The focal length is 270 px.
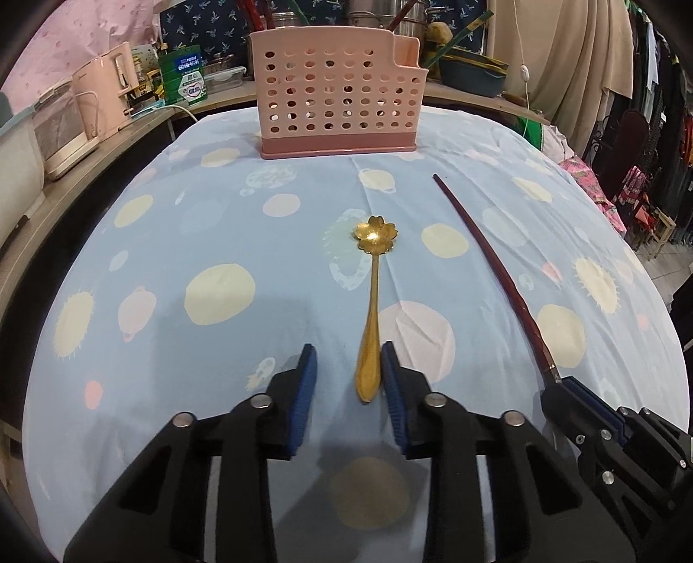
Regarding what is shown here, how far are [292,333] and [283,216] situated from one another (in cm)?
9.9

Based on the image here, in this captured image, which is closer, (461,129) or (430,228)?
(430,228)

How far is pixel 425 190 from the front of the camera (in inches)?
8.71

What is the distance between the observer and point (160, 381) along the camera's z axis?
110 mm

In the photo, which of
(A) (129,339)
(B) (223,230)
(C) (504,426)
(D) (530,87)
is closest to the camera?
(C) (504,426)

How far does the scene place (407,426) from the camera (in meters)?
0.070

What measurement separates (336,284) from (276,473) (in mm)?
106

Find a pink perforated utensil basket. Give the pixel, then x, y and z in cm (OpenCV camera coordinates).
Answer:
[338,90], at (-0.9, -18.8, 21.5)

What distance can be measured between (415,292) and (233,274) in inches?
4.40

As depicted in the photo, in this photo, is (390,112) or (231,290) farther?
(390,112)

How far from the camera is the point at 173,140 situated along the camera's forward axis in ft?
1.726

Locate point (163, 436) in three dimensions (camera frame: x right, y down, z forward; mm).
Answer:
(-53, 45, 53)

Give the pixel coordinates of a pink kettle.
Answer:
[103,93]

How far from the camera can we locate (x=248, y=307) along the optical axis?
0.469ft

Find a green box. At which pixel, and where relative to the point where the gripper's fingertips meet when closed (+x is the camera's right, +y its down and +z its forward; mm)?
(184, 82), offset (-428, -558, 324)

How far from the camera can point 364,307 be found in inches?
5.72

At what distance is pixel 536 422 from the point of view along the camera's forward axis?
9.9 centimetres

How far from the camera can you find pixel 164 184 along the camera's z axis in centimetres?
23.4

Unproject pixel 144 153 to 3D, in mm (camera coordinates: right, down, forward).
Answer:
(-477, -299, 438)

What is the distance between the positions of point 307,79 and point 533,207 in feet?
0.848

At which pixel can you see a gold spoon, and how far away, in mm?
(372, 298), 149 mm
